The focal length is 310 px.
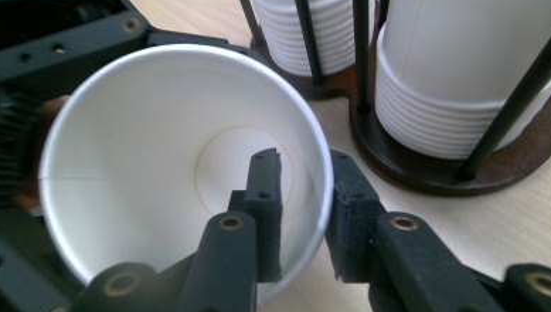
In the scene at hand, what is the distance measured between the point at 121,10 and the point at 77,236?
7.4cm

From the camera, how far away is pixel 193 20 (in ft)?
0.98

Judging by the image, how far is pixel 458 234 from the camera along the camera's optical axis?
15.2 cm

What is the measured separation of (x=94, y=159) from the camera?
0.10 m

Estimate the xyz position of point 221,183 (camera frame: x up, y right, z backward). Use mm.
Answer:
(-13, -25, -142)

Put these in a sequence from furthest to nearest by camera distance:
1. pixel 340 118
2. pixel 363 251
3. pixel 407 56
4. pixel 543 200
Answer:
pixel 340 118, pixel 543 200, pixel 407 56, pixel 363 251

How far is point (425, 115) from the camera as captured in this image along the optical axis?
13.7 cm

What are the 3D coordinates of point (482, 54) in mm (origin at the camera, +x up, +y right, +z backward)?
(35, 71, -106)

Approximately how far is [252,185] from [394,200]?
11.5 cm

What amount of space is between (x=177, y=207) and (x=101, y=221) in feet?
0.11

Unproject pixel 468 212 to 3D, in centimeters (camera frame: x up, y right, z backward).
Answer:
(-2.8, 9.7, -15.6)

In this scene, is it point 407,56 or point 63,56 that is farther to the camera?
point 407,56

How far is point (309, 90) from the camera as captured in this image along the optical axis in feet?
0.68

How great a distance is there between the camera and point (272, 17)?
0.590ft

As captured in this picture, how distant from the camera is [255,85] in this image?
95mm

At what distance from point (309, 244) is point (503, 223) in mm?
130

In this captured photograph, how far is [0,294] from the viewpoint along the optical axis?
0.271ft

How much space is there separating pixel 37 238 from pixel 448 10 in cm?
14.7

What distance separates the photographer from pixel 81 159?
9.3 cm

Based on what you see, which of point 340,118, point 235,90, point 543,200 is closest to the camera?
point 235,90

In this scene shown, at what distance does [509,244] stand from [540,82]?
0.09 metres

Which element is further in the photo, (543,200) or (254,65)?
(543,200)

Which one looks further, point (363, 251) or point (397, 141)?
point (397, 141)
